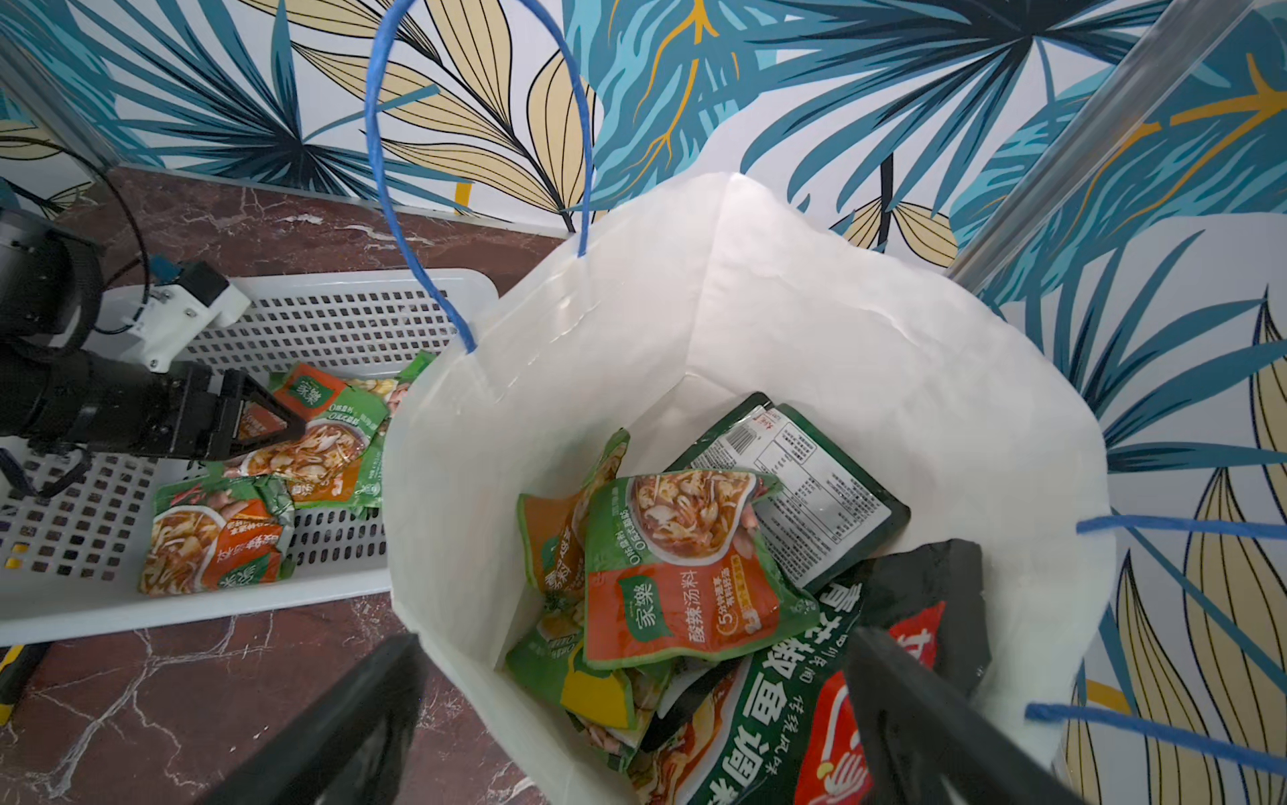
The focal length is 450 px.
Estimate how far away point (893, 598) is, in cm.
24.2
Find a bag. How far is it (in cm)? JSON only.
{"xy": [712, 303], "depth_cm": 34.5}
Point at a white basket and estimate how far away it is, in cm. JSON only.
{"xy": [355, 323], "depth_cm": 44.0}
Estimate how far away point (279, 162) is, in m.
0.611
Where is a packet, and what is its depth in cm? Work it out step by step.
Pixel: (221, 524)
Endpoints: (152, 535), (289, 535)
Span in pixels = 289 - 152 = 137 px
Real span ≈ 11.0 cm
Depth = focal length * real span / span in pixels = 450 * 11.0 / 137 = 36.1 cm
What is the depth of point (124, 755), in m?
0.326
